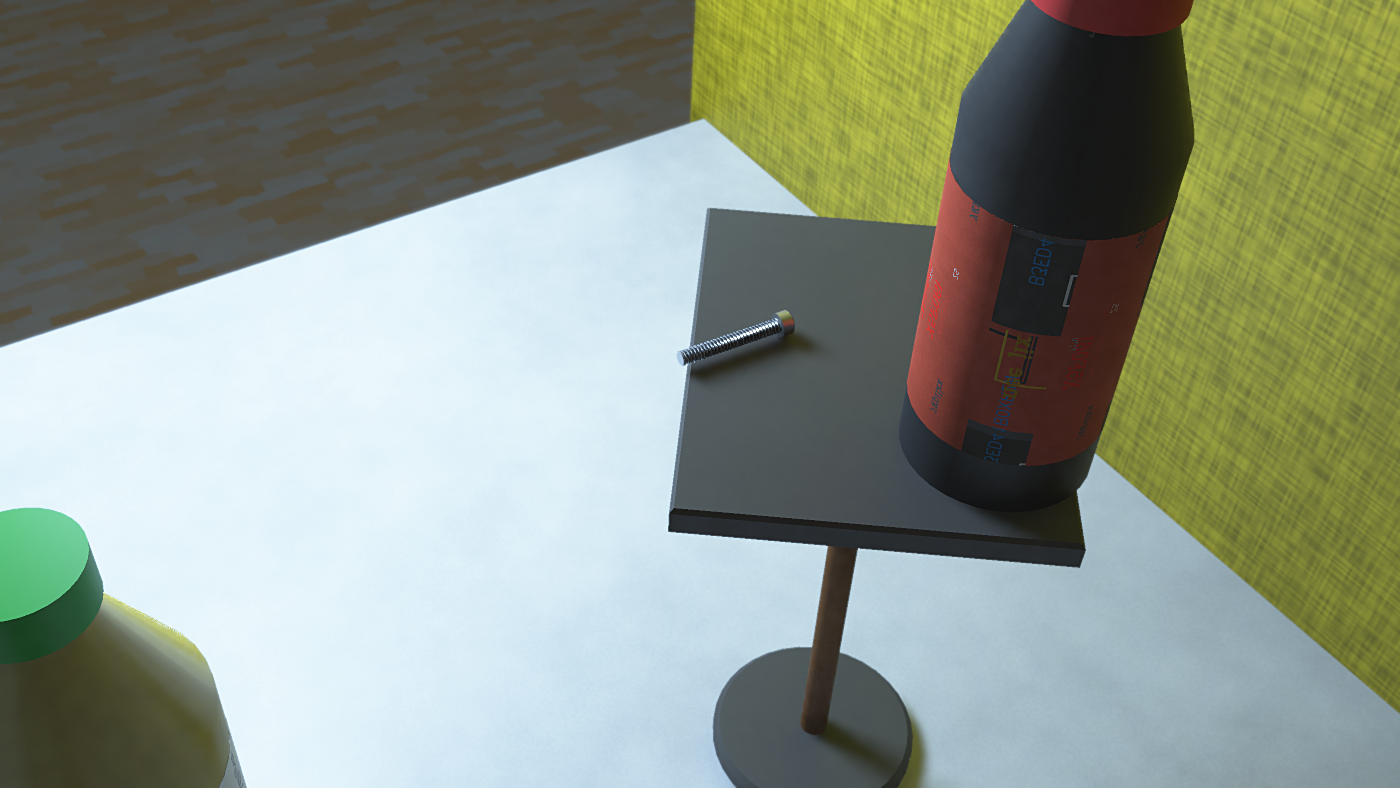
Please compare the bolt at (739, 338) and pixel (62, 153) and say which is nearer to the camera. the bolt at (739, 338)
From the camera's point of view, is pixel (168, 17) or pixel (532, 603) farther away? pixel (168, 17)
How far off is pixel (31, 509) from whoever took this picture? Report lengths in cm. 30.5 centimetres
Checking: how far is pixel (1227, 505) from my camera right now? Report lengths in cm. 53.3 centimetres
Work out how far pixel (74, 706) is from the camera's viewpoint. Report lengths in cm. 30.3 centimetres
